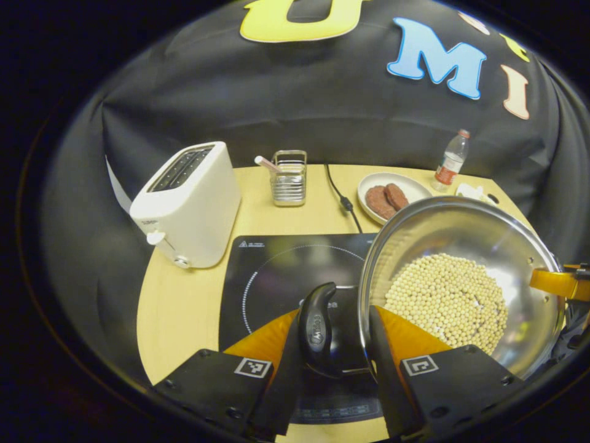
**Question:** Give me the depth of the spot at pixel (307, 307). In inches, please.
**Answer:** Around 4.9 inches.

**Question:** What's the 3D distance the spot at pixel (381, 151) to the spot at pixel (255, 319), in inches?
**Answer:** Around 23.0 inches.

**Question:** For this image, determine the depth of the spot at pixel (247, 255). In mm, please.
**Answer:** Around 314 millimeters.

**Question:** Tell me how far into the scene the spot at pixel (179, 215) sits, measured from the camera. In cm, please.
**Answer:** Around 24.4 centimeters.

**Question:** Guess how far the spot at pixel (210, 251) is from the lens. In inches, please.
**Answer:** Around 12.8 inches.

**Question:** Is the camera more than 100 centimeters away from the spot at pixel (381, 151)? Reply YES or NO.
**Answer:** NO.

